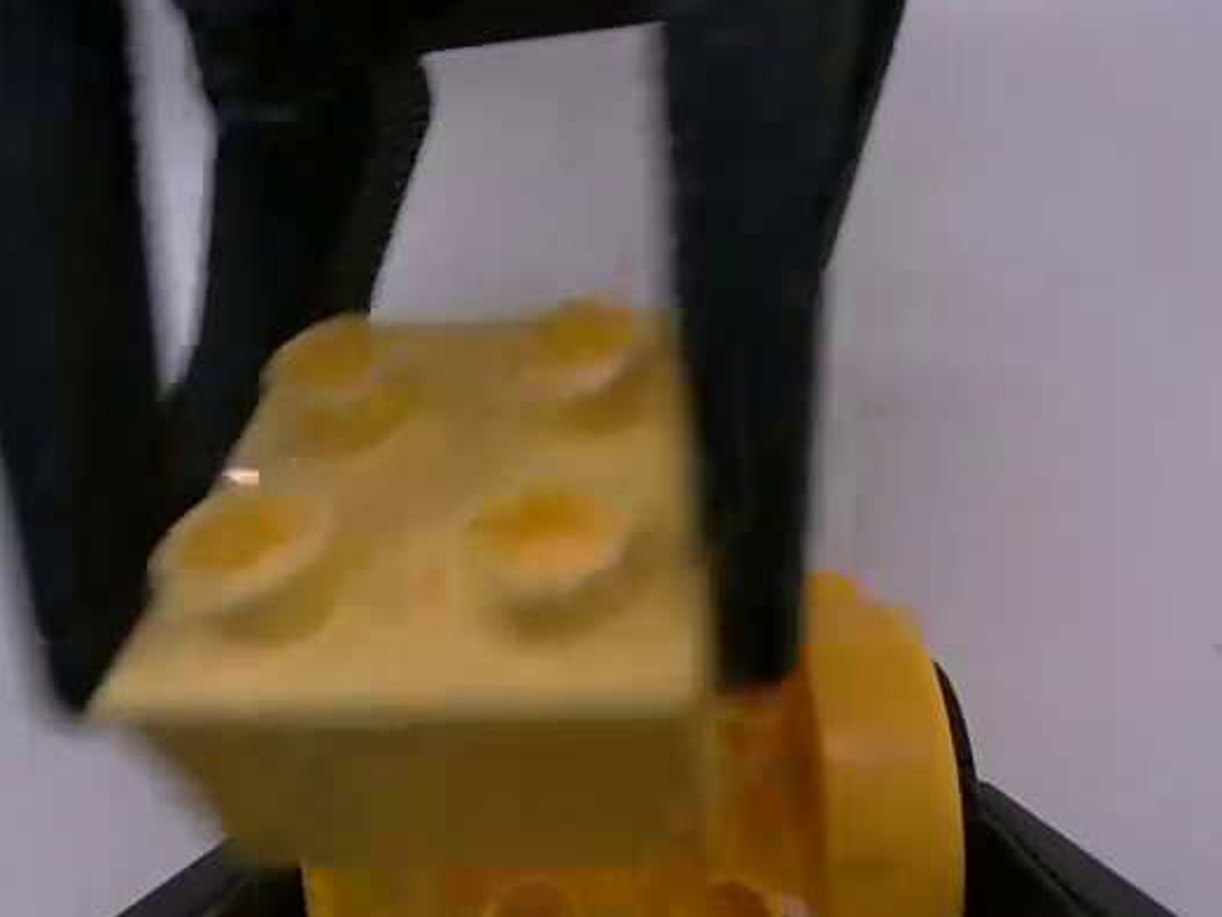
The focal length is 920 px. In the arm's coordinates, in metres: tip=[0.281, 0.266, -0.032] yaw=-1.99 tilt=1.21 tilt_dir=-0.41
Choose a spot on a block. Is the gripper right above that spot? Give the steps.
Block: at (423, 640)
Where the gripper would land: (641, 840)
Gap right in the image ~ -0.010 m
Gap up in the image ~ -0.012 m (as if seen from straight overhead; perspective puts the point's pixel above the landing spot)
Image right, in the arm's axes = (cos(yaw), sin(yaw)) = (cos(-1.99), sin(-1.99)) = (-0.407, -0.913)
Image up, in the arm's axes = (-sin(yaw), cos(yaw)) = (0.913, -0.407)
Move = gap right * image right + gap up * image up = -0.010 * (-0.407, -0.913) + (-0.012) * (0.913, -0.407) = (-0.007, 0.014) m
New position = tip + move = (0.281, 0.266) + (-0.007, 0.014) = (0.274, 0.280) m
Distance to move = sqrt((-0.007)**2 + 0.014**2) = 0.016 m
Lined up (within 0.02 m)? 0.016 < 0.02, so yes
